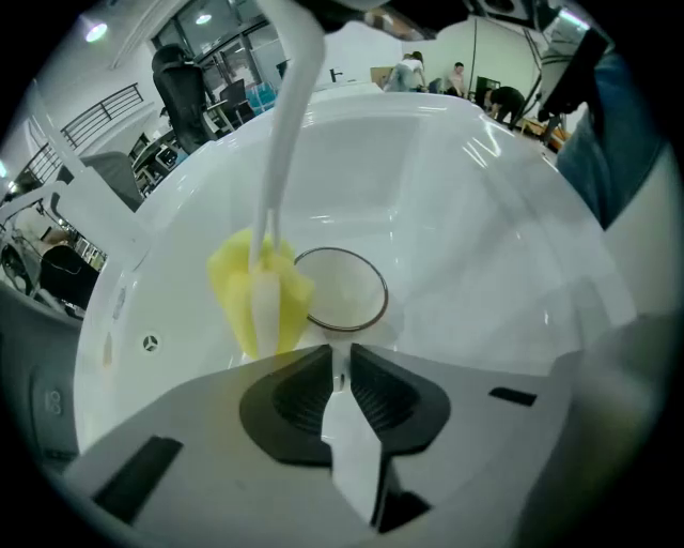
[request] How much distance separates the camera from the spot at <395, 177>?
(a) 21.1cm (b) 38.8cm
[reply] (a)
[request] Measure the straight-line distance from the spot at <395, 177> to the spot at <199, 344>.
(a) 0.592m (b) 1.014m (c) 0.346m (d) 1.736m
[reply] (c)
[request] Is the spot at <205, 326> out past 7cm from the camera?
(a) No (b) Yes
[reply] (b)
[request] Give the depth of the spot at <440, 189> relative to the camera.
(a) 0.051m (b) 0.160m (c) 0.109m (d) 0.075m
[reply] (b)
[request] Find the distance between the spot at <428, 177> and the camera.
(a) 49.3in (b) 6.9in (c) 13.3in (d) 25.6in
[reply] (b)
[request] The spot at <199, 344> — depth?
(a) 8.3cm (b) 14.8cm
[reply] (b)
